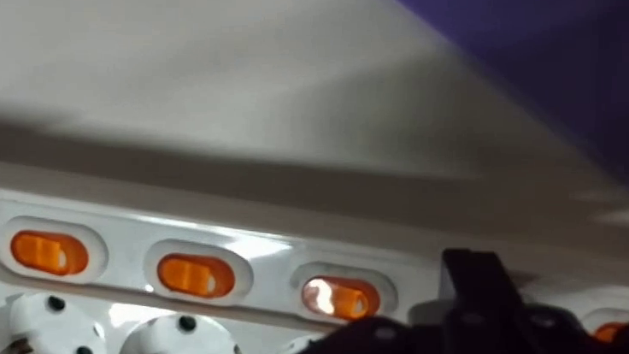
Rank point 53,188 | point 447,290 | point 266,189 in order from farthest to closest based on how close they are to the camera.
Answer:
1. point 266,189
2. point 53,188
3. point 447,290

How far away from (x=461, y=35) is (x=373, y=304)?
89 millimetres

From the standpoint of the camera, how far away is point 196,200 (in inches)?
7.86

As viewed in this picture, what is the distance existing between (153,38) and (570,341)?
155 millimetres

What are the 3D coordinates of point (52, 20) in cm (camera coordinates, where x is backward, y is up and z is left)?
(-21.0, 4.9, 8.2)

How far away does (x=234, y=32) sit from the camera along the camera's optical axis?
0.20 m

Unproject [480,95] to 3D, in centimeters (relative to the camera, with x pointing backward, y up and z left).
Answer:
(-20.1, 2.6, -5.4)

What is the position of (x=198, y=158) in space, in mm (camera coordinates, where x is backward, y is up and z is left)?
(-214, 6, 38)

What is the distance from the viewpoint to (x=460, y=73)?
20.0cm

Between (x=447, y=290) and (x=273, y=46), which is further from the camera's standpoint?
(x=273, y=46)

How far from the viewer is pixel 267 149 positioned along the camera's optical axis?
0.693 feet

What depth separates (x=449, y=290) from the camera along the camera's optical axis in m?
0.15

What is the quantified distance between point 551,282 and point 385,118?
74 mm

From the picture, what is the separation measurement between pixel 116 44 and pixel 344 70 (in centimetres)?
7.3

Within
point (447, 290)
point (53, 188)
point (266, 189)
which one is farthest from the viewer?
point (266, 189)

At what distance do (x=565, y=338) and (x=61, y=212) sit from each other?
0.451 feet

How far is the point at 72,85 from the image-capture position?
0.21m

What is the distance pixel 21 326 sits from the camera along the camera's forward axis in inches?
8.03

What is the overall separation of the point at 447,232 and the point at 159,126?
10.2 cm

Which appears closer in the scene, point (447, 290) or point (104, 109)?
point (447, 290)

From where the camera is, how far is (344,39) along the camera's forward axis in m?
0.20

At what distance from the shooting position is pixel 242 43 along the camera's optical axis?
20.5cm

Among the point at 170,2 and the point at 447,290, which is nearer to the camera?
the point at 447,290
